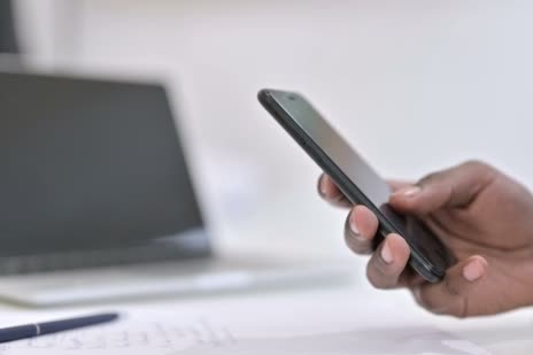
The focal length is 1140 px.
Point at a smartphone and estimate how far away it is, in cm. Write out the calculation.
Location: (356, 178)
Edge pixels: (271, 91), (446, 270)
Apparent span = √((446 − 271)² + (270 − 91)²) = 250 px
Physical span ≈ 13.7 cm
Depth = focal length × physical span ÷ apparent span = 1140 × 13.7 ÷ 250 = 62.5 cm
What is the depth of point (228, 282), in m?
0.766
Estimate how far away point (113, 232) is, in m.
0.835
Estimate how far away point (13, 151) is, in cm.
79.1
